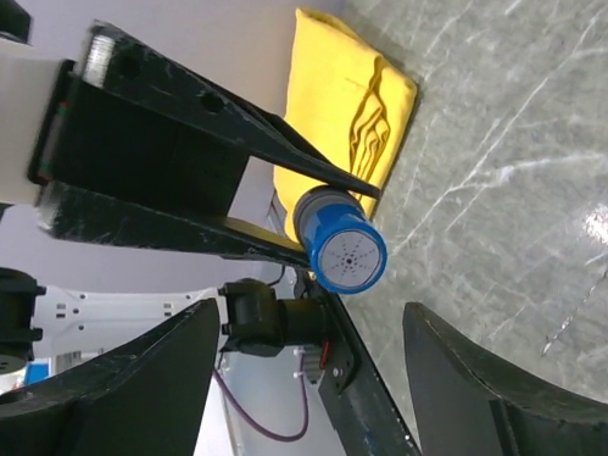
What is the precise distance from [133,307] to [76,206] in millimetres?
369

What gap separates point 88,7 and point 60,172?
53.8 centimetres

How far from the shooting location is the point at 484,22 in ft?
1.337

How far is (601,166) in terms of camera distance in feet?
0.983

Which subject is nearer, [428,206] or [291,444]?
[428,206]

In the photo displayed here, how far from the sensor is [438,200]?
1.474ft

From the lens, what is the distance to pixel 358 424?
1.799 feet

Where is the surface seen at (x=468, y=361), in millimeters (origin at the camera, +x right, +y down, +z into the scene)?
(32, 26, 91)

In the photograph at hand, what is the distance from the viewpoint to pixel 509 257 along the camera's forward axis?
0.364 metres

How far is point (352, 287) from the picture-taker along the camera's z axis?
0.558 feet

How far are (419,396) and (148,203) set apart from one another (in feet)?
0.457

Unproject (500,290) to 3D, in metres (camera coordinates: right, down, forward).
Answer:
(0.155, 0.050, 0.370)

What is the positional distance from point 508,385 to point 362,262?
0.091 metres

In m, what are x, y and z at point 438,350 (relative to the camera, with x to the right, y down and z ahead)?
(0.028, 0.026, 0.098)

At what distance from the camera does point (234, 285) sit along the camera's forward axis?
0.583 metres

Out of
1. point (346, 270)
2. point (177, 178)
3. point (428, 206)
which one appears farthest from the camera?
point (428, 206)

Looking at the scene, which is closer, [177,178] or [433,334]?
[433,334]

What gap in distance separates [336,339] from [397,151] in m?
0.246

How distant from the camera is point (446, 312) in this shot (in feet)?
1.402

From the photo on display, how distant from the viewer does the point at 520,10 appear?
371 millimetres

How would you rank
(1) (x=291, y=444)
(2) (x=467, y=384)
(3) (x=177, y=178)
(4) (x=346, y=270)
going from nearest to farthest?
(2) (x=467, y=384), (4) (x=346, y=270), (3) (x=177, y=178), (1) (x=291, y=444)

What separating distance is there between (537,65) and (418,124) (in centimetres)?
14.6

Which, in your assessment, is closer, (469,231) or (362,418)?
(469,231)
